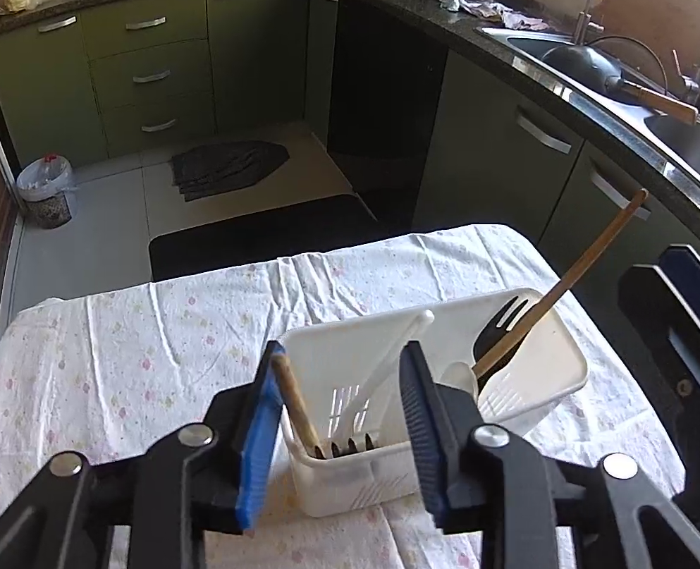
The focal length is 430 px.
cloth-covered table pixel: (134, 349)
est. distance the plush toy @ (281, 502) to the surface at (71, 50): No plush toy visible.
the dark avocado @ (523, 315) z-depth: Not visible.
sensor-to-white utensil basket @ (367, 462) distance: 16.1 cm.
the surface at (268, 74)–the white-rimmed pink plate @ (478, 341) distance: Not in the image.
